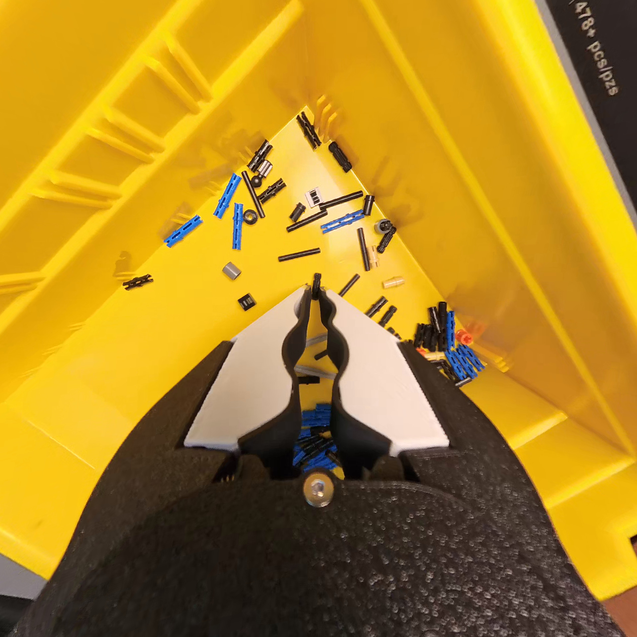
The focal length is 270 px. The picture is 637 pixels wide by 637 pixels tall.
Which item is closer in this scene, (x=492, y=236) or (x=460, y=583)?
(x=460, y=583)

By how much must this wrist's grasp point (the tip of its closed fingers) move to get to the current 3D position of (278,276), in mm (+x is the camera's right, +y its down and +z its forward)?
(-23, -9, 1)

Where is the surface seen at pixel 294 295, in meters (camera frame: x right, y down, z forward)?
(-0.011, -0.010, 0.123)

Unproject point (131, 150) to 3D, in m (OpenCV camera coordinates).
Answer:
(-0.058, -0.052, 0.083)

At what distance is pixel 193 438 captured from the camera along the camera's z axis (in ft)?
0.21

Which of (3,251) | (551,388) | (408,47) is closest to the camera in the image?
(408,47)

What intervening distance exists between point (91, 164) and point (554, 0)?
201 mm

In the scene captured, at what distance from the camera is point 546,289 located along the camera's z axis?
8.0 centimetres

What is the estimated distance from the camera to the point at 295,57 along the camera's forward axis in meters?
0.10

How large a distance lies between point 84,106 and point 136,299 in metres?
0.11

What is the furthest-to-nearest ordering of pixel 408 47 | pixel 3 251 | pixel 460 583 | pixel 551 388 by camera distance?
pixel 551 388 > pixel 3 251 > pixel 408 47 > pixel 460 583

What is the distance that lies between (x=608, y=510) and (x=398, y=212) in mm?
142

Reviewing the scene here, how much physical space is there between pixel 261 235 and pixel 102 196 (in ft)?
0.23

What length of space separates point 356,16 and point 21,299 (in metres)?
0.15

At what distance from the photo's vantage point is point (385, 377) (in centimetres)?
8.2

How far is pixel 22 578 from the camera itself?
0.766 ft

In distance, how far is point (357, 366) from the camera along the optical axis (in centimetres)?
8.6

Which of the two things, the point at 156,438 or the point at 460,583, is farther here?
the point at 156,438

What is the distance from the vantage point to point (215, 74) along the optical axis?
83 mm

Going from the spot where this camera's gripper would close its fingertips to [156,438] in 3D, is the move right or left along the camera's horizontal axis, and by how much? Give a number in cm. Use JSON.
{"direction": "left", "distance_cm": 3.9}

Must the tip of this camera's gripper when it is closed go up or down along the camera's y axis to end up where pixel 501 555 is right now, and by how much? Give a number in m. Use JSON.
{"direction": "down", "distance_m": 0.053}

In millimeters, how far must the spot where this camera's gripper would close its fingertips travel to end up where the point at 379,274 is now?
37

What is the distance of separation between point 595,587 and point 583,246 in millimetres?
114

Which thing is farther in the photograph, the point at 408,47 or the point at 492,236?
the point at 492,236

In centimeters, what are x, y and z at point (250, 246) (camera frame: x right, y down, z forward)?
(-3.7, -4.0, 14.8)

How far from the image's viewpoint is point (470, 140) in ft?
0.21

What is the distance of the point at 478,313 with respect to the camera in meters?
0.13
